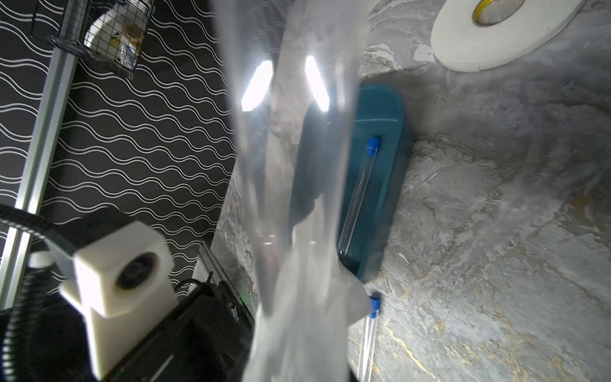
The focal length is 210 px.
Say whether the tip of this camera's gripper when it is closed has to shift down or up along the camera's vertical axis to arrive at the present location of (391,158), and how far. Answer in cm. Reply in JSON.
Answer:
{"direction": "up", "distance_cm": 7.9}

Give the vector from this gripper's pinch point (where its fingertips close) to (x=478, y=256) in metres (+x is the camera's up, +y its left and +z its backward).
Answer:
(-0.011, -0.174, -0.109)

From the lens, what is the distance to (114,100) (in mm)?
494

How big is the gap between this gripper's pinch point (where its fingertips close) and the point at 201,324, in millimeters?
54

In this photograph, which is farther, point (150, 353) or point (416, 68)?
point (416, 68)

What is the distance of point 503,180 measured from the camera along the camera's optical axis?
0.20m

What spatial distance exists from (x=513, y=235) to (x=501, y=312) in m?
0.06

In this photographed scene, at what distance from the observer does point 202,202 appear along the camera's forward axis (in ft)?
2.20

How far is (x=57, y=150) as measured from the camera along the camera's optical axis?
1.502 feet

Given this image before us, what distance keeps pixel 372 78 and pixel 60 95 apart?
23.40 inches

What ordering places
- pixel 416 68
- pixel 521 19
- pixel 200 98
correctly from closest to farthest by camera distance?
pixel 521 19
pixel 416 68
pixel 200 98

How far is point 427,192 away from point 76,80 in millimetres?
685

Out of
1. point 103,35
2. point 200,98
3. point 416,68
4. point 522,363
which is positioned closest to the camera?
point 522,363

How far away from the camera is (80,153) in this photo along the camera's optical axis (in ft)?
1.58

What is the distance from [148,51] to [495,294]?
73.7 cm

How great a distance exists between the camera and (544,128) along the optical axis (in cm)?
18.8

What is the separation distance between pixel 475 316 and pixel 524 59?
9.20 inches

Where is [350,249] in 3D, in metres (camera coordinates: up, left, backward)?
(-0.081, -0.077, -0.302)

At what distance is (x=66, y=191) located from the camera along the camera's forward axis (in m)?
0.48

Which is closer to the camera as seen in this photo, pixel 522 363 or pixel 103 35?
pixel 522 363

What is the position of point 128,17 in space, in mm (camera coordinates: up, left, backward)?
(272, 288, -366)

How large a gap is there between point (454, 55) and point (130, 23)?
50.3 centimetres

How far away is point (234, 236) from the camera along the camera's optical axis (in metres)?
0.56

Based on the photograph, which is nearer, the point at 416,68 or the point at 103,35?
the point at 416,68

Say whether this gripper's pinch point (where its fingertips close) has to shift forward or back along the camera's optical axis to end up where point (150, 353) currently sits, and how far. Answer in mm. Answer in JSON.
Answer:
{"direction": "back", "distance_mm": 28}

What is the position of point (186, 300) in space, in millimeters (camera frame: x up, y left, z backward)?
(-48, 50, -98)

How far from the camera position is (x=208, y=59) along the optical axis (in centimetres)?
59.4
